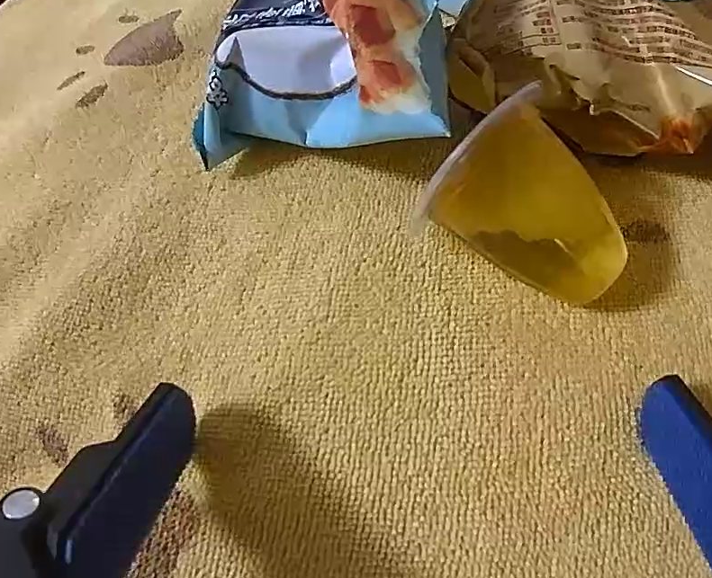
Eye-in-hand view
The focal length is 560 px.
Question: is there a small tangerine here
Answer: no

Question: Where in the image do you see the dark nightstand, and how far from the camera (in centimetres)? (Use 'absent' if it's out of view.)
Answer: absent

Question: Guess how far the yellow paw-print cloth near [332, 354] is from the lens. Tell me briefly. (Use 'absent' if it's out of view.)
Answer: 12.7 centimetres or so.

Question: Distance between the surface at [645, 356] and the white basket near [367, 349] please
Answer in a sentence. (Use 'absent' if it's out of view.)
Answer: absent

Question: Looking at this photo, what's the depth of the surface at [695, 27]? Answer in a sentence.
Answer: The surface at [695, 27] sits about 17.4 centimetres away.

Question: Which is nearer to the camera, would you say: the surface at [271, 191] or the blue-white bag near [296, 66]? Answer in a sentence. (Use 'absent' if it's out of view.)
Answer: The blue-white bag near [296, 66] sits closer.

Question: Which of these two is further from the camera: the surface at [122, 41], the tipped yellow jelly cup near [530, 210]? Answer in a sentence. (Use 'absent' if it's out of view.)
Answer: The surface at [122, 41] is further away.

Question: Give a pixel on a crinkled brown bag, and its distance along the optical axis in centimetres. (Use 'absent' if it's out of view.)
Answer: [593, 40], 11.9 centimetres

